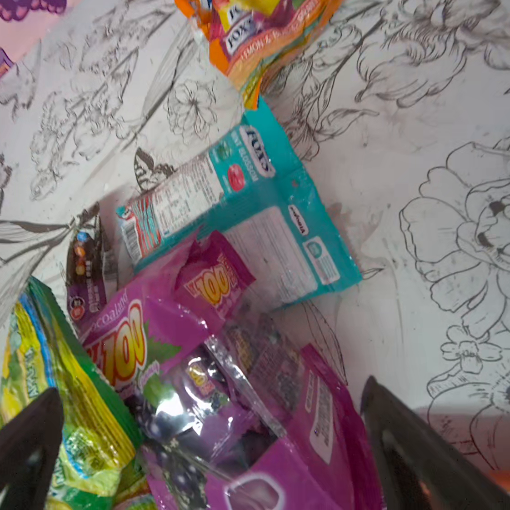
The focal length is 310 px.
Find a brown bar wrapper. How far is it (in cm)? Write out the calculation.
Pixel: (84, 267)
Edges: (67, 264), (116, 264)
Size in the image = 116 − 67 = 49 px
Actual size ≈ 4.2 cm
Depth = focal length × actual size / size in the image = 310 × 4.2 / 49 = 26.6 cm
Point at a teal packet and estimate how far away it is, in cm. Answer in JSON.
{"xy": [255, 209], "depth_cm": 20.5}
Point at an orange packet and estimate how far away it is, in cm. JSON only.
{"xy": [259, 21], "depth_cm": 21.2}
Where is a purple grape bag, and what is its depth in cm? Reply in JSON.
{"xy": [232, 389], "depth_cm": 13.9}
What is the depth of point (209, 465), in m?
0.146
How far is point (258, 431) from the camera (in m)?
0.136
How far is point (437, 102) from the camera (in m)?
0.200
